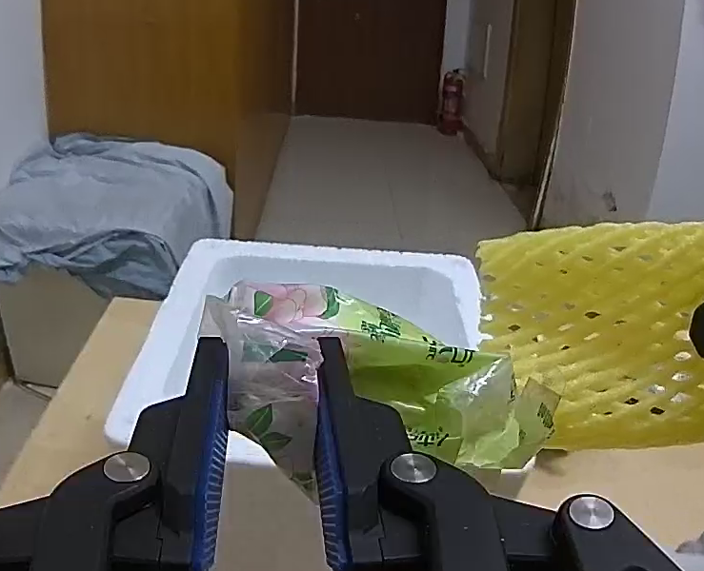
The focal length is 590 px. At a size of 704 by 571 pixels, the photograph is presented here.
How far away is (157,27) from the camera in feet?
4.706

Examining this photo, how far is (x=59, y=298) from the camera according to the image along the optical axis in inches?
49.99

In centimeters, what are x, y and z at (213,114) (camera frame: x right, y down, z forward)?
(-38.6, -48.0, 157.3)

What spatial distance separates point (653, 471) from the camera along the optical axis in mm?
426

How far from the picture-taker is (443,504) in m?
0.078

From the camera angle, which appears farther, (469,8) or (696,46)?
(469,8)

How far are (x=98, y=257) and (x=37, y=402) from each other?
0.496m

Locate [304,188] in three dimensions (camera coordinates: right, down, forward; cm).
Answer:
(-23.4, -47.8, 288.2)

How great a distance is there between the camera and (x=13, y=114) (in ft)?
4.390

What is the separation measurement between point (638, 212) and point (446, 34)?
2.603 metres

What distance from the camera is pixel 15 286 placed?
1.251 m

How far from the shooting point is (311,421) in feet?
0.383

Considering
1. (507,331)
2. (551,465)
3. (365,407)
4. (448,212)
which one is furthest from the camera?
(448,212)

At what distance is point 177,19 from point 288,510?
4.963ft

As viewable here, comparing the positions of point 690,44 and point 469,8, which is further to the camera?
point 469,8

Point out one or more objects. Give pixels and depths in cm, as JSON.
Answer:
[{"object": "green plastic bag", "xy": [406, 361], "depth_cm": 13.4}, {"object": "white foam box", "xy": [433, 287], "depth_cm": 35.8}]

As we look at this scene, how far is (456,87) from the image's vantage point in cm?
387.4

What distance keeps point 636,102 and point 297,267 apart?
1739 millimetres
